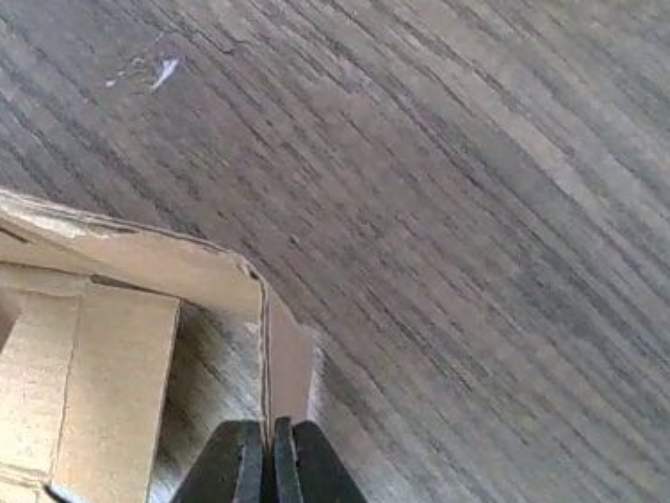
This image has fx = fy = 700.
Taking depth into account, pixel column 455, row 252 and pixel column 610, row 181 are 1.8 inches apart.
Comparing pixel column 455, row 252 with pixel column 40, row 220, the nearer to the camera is pixel column 40, row 220.
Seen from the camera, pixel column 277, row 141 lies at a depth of 7.8 inches.
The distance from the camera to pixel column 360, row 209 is 7.7 inches.
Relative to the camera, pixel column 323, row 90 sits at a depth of 7.9 inches.
